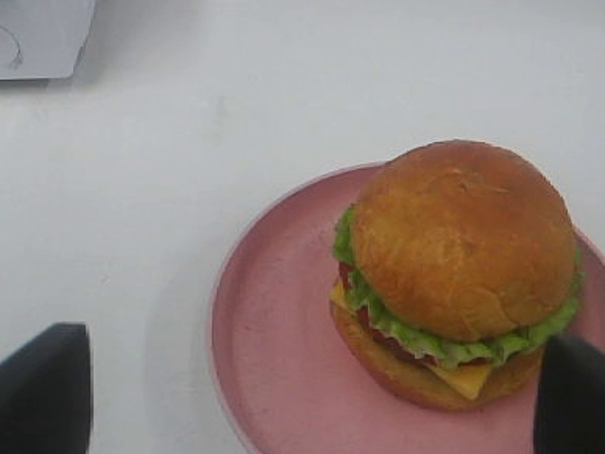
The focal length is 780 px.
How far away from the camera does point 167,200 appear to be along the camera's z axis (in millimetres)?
460

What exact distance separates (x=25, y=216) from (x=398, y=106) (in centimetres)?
23.9

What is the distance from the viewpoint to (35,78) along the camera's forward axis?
1.683 feet

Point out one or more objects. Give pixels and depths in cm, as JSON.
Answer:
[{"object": "burger", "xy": [457, 275], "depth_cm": 31.5}, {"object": "pink plate", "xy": [290, 381], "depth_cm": 37.7}]

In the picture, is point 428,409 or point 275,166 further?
point 275,166

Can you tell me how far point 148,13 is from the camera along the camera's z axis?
57.8cm

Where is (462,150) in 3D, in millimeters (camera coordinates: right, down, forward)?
(71, -34, 344)

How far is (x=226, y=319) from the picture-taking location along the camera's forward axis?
39.0 cm

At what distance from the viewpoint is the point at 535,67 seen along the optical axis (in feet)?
1.730

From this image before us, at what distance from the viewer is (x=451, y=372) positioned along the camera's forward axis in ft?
1.088

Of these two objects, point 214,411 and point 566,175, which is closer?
point 214,411

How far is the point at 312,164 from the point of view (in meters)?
0.474

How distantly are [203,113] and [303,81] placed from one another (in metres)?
0.072

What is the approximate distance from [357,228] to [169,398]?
12.4 centimetres

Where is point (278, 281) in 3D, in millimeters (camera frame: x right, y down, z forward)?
(-13, 29, 411)

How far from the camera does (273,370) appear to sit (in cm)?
38.1

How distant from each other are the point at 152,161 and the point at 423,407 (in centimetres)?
22.5

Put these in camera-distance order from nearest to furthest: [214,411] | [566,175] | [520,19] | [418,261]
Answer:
[418,261]
[214,411]
[566,175]
[520,19]
